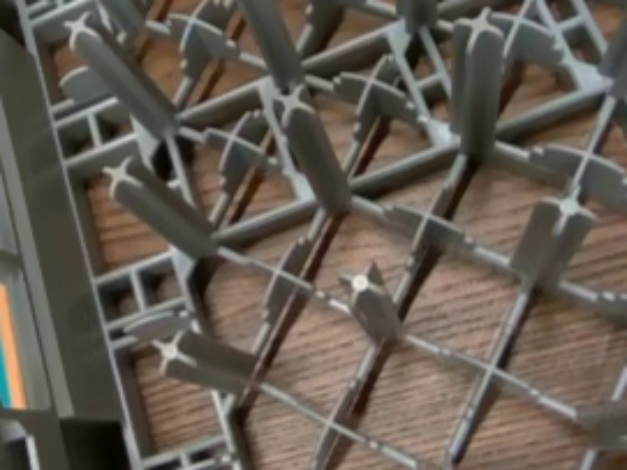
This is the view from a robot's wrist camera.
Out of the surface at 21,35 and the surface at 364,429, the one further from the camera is the surface at 21,35.
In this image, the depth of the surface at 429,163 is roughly 0.283 m.
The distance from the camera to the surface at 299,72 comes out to 0.290 m.
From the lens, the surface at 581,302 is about 0.264 m away.
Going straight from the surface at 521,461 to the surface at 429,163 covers 0.108 m.
